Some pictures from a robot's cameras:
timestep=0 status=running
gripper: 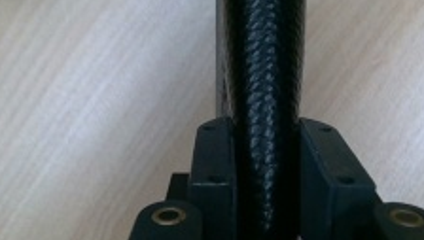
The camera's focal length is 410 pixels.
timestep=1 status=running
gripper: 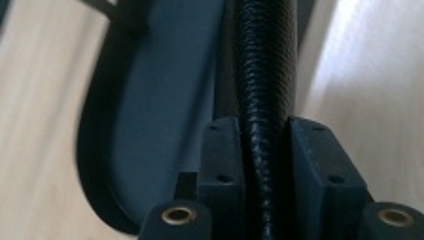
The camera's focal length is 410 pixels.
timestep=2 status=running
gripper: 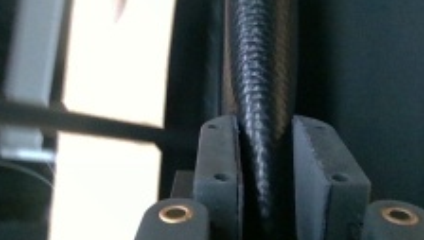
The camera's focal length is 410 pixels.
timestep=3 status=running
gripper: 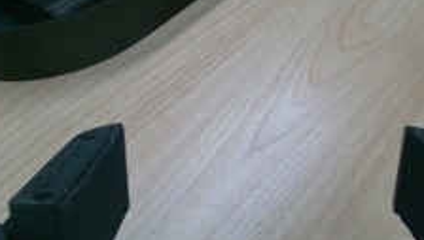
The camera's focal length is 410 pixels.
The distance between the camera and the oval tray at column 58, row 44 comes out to 0.20 meters.
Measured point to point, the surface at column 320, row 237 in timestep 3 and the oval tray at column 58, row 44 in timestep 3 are 0.15 meters apart.
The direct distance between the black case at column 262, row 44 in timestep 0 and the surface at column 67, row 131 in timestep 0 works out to 0.13 meters.
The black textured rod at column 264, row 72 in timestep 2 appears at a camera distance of 0.11 meters.
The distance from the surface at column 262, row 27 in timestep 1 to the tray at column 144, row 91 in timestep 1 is 0.22 meters.
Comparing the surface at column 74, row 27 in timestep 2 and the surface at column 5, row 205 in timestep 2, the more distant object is the surface at column 5, row 205 in timestep 2.
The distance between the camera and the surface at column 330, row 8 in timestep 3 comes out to 0.22 meters.
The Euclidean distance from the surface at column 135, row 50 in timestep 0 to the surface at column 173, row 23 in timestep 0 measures 0.02 meters.
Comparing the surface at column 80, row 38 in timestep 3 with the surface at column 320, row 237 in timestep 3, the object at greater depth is the surface at column 80, row 38 in timestep 3.
